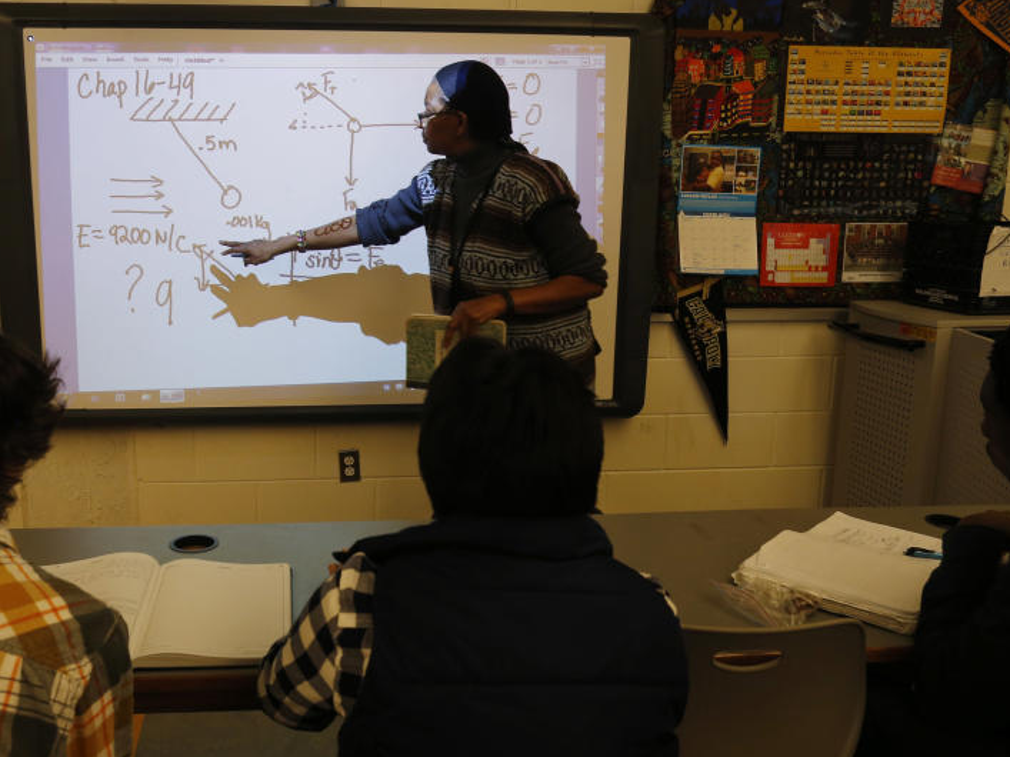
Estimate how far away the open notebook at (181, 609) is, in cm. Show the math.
Edges: (44, 568), (291, 568)
Physical size: about 38.4 cm
Apparent size = 291 - 44 = 247 px
Focal length: about 960 px
Depth = focal length * physical size / apparent size = 960 * 38.4 / 247 = 149.2 cm
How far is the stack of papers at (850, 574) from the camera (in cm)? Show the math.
Edges: (736, 569), (917, 621)
Physical size: about 31.2 cm
Apparent size = sqrt((917 - 736)^2 + (621 - 569)^2) = 188 px
Depth = focal length * physical size / apparent size = 960 * 31.2 / 188 = 159.3 cm
